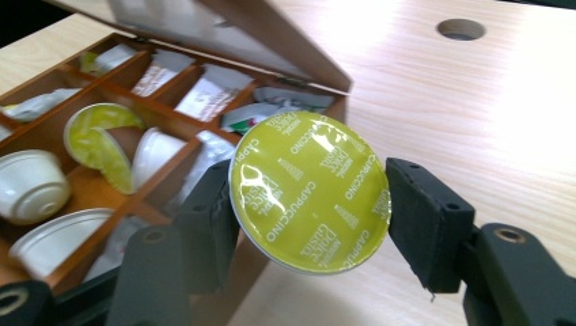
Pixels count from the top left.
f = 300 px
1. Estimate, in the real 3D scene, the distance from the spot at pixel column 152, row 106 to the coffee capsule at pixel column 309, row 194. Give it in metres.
0.171
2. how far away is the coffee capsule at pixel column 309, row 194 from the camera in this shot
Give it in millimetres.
82
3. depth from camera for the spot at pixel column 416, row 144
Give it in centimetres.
22.9
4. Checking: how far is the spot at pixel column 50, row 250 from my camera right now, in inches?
5.9
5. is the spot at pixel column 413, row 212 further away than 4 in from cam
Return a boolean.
false
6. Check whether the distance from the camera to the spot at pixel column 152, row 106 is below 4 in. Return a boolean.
false
